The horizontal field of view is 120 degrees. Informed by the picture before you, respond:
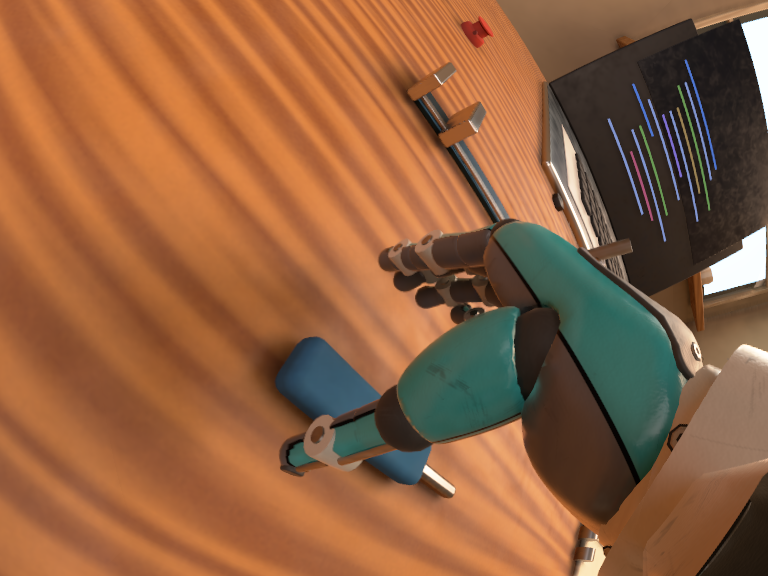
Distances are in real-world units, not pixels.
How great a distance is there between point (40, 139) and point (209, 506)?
0.417ft

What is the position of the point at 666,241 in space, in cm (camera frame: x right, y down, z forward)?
(100.0, -16.5, 102.9)

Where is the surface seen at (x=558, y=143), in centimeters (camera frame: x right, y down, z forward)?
(32.7, -27.1, 60.1)

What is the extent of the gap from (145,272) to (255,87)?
9.8 cm

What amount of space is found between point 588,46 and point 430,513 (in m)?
1.983

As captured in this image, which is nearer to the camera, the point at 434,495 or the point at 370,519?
the point at 370,519

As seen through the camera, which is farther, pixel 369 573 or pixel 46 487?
pixel 369 573

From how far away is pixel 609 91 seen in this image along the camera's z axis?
80.3 centimetres

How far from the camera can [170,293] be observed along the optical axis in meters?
0.101

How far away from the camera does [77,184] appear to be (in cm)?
8.2

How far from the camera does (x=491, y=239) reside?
0.083 m

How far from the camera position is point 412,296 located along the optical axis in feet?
0.620

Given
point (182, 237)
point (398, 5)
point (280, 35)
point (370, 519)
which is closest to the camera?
point (182, 237)

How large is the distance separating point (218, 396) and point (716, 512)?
11.9cm

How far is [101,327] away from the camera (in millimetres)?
82

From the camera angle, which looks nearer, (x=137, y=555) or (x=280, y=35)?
(x=137, y=555)

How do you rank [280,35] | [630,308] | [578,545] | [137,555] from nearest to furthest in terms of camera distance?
[630,308]
[137,555]
[280,35]
[578,545]

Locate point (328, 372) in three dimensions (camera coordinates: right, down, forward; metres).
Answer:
(-0.019, 0.029, 0.122)

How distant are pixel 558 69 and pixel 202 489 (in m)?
2.026

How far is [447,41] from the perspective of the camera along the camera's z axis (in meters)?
0.349

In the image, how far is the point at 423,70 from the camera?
0.900 feet

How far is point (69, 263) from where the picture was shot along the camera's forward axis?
0.078 m
